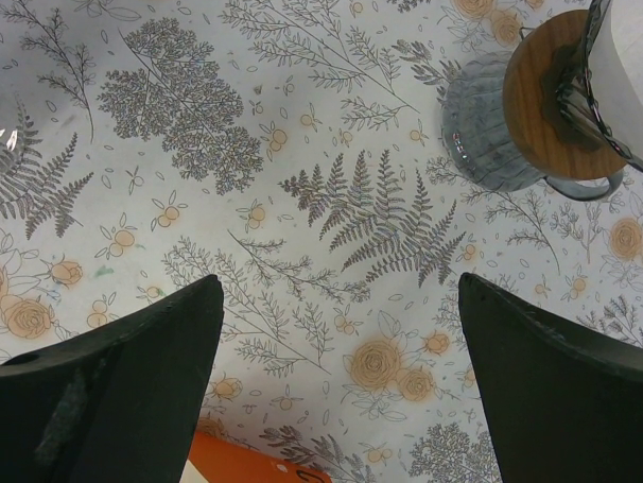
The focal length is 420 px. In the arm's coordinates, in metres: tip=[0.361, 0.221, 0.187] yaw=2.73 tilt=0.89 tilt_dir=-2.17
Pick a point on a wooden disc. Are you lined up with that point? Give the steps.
Wooden disc: pixel (562, 159)
Where the gripper would land if it went straight down: (292, 259)
Error right in the picture ~ 0.149 m
Error up in the picture ~ 0.061 m
Picture right, in the arm's axes = (cos(yaw), sin(yaw)) = (cos(2.73), sin(2.73)) = (-0.916, 0.400)
Picture up, in the arm's axes = (-sin(yaw), cos(yaw)) = (-0.400, -0.916)
Move = error right * picture right + error up * picture up = 0.149 * (-0.916, 0.400) + 0.061 * (-0.400, -0.916) = (-0.161, 0.004) m
Target = tip + move = (0.361, 0.221) + (-0.161, 0.004) = (0.200, 0.225) m
Distance to move = sqrt((-0.161)**2 + 0.004**2) = 0.161 m
Lined up (within 0.02 m)? 0.161 >= 0.02, so no
